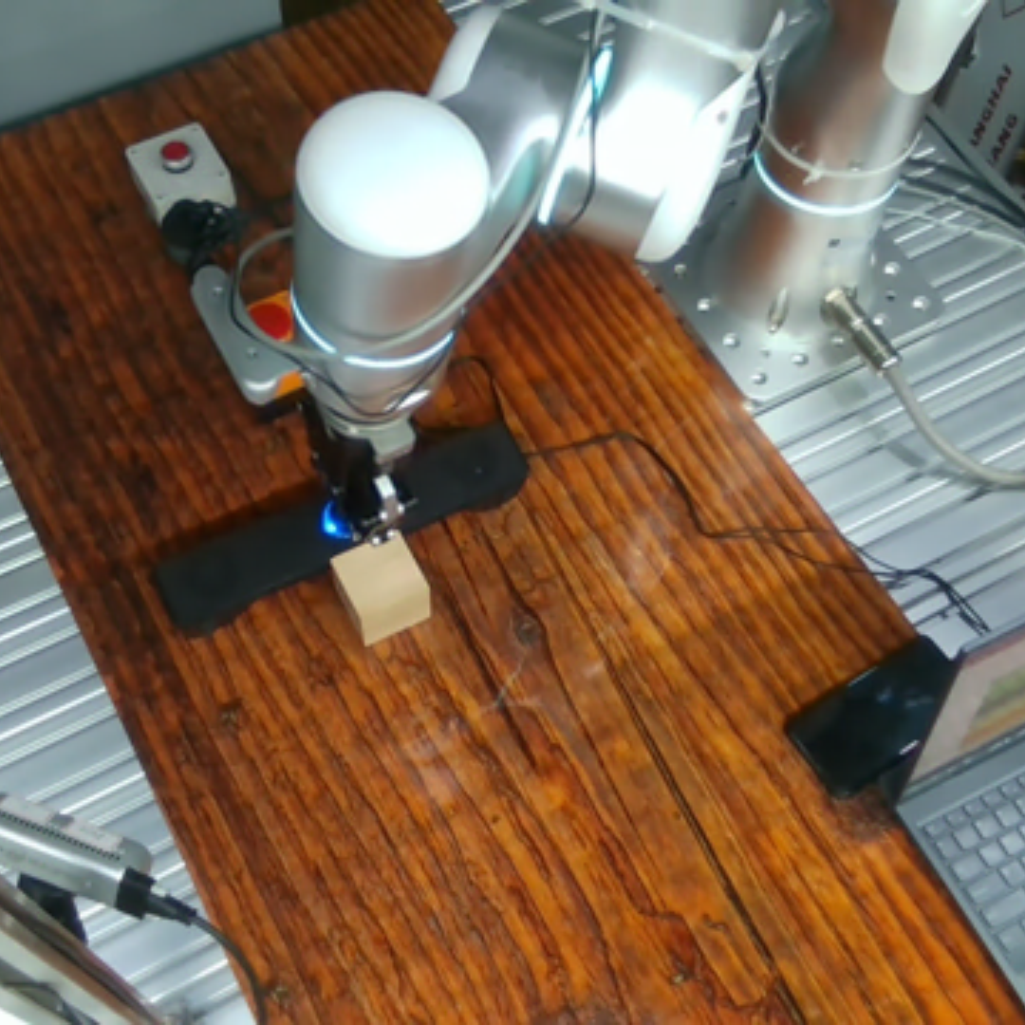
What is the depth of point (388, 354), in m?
0.72
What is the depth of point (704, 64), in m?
0.68
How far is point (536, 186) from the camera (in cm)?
70.7
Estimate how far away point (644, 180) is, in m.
0.71
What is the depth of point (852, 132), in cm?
100.6
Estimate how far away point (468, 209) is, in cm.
62.4
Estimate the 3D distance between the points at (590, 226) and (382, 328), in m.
0.14
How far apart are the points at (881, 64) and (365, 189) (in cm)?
51.1
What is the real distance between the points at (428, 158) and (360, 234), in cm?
5.0
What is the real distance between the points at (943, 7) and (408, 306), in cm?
46.8
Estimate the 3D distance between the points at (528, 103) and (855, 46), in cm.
37.7
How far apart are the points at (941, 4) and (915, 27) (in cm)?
2.1
